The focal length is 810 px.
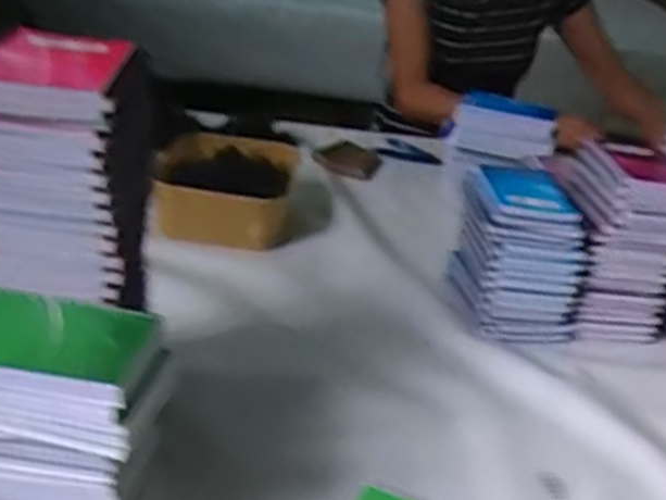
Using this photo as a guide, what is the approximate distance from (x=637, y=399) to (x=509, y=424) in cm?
13.3

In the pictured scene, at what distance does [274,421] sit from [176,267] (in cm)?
28.0

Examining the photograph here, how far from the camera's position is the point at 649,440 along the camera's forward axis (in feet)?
2.24

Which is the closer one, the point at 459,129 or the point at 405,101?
the point at 459,129

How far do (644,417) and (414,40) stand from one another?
2.779 feet

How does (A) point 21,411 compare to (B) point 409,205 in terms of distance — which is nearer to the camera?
(A) point 21,411

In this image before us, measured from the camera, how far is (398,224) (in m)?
1.03

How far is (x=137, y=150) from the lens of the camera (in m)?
0.52

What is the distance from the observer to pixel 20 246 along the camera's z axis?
534 mm

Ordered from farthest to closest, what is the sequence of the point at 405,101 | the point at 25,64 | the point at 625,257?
the point at 405,101
the point at 625,257
the point at 25,64

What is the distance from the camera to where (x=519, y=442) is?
0.67 m

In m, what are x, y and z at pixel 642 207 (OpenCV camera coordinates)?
(0.303, -0.042, 0.783)

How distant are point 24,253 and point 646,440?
51.8cm

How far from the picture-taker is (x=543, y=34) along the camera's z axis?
1.53 metres

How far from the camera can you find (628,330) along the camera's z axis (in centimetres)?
83.1

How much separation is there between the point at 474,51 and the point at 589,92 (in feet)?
0.98

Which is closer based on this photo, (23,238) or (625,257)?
(23,238)

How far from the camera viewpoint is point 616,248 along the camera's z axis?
789 mm

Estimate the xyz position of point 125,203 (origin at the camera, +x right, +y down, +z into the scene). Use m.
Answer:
(-0.131, -0.029, 0.514)

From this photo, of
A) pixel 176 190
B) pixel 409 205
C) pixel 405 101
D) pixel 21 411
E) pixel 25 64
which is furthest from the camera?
pixel 405 101

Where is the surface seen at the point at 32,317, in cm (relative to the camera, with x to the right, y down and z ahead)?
(-18.2, 4.1, 49.7)

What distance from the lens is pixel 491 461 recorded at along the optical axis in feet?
2.13

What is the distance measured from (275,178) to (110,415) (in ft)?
2.10
